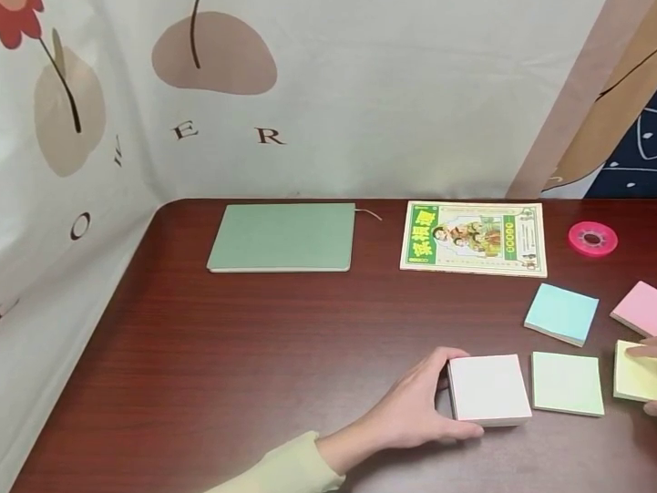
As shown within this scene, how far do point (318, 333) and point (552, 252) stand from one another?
361 mm

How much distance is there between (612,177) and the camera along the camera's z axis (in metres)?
0.624

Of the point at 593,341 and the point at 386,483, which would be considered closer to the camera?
the point at 386,483

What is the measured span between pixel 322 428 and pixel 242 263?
0.286 metres

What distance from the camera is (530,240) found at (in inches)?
23.81

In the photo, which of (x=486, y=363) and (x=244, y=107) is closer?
(x=486, y=363)

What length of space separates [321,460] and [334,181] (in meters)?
0.456

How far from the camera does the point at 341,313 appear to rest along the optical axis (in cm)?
58.0

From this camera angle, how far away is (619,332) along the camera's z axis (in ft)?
1.608

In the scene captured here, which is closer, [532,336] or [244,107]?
[532,336]

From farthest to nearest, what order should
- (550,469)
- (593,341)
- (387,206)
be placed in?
(387,206) → (593,341) → (550,469)

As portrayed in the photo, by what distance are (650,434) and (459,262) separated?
32.4 cm

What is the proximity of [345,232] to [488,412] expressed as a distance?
0.363 metres

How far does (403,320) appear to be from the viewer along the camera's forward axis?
558 millimetres

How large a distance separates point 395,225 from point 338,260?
0.369ft

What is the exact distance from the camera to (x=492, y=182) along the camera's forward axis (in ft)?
2.149

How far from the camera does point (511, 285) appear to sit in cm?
56.3

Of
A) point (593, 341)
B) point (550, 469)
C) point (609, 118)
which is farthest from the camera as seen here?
point (609, 118)

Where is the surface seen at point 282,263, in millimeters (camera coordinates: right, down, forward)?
(-66, 28, 642)

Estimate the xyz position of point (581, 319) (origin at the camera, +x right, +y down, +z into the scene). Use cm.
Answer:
(32.2, 10.2, 50.4)

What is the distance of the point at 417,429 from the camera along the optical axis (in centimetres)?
38.9

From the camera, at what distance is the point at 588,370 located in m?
0.463

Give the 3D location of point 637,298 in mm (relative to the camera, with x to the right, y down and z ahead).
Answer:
(407, 74, 512)
